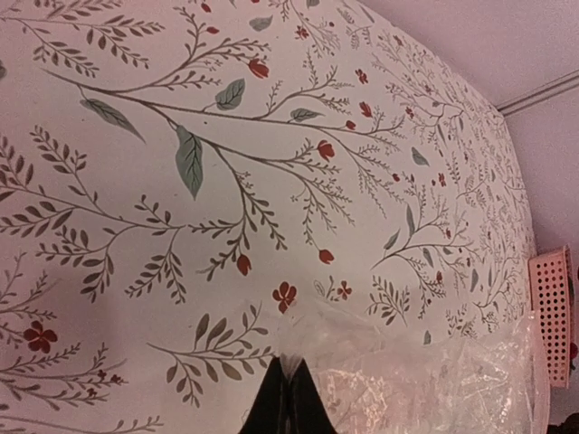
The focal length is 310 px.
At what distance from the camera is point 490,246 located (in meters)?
0.362

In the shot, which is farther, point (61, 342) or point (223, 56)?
point (223, 56)

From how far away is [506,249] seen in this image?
16.01 inches

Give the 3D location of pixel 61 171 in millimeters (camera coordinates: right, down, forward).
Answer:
(-104, -19, 116)

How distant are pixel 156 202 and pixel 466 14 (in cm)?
48.6

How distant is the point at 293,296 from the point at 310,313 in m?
0.017

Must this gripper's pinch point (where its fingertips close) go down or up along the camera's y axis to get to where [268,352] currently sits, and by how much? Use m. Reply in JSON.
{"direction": "down", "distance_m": 0.023}

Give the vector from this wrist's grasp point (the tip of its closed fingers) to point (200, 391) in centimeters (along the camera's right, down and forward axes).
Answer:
(-4.2, 3.5, 3.6)

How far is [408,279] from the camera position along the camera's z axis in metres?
0.235

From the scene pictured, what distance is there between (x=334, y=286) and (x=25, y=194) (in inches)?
7.04

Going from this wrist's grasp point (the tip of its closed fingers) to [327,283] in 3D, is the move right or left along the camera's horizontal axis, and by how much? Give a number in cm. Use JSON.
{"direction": "right", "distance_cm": 2.5}

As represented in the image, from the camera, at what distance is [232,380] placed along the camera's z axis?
0.459 ft

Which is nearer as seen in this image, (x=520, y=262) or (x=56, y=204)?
(x=56, y=204)

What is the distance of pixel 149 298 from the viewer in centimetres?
12.8

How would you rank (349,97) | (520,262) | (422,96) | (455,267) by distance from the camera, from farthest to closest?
(520,262) → (422,96) → (455,267) → (349,97)

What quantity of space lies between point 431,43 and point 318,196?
40.1 centimetres

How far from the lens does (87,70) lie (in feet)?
0.426

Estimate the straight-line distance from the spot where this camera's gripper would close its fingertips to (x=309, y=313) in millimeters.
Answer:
84

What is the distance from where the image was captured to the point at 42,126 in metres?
0.113

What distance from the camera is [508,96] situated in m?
0.595

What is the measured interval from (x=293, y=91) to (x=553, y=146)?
758 millimetres

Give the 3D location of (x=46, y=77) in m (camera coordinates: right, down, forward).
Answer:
(-0.125, -0.070, 0.116)

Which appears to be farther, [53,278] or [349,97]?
[349,97]

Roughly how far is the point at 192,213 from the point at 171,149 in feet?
0.117

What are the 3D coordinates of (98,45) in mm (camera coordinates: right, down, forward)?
(-107, -95, 135)

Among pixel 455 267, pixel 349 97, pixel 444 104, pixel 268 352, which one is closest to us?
pixel 268 352

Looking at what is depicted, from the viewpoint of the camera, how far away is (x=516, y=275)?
1.384ft
